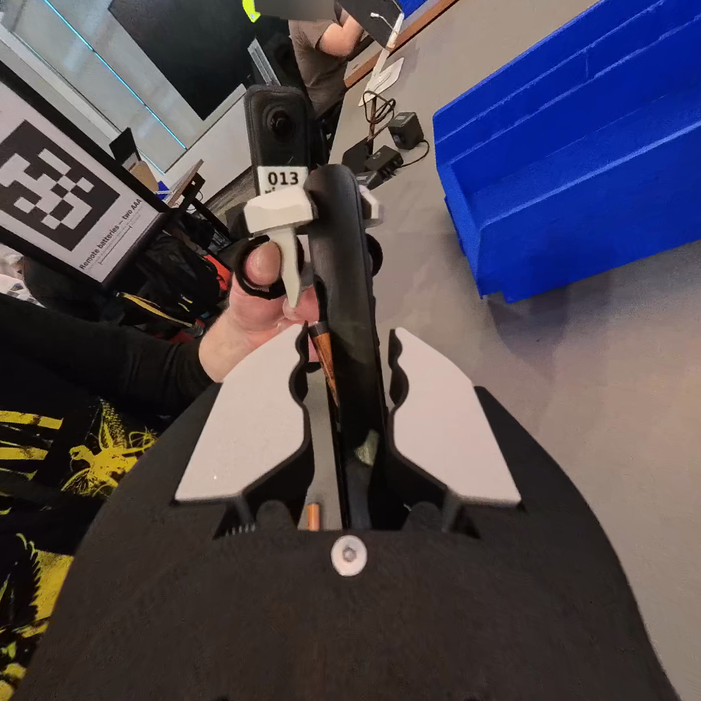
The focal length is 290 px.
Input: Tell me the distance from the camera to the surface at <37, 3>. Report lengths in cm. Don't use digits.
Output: three hundred forty-two centimetres
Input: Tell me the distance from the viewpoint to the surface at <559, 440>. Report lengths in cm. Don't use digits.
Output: nineteen centimetres
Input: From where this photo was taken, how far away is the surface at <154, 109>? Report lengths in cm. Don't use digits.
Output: four hundred twenty centimetres
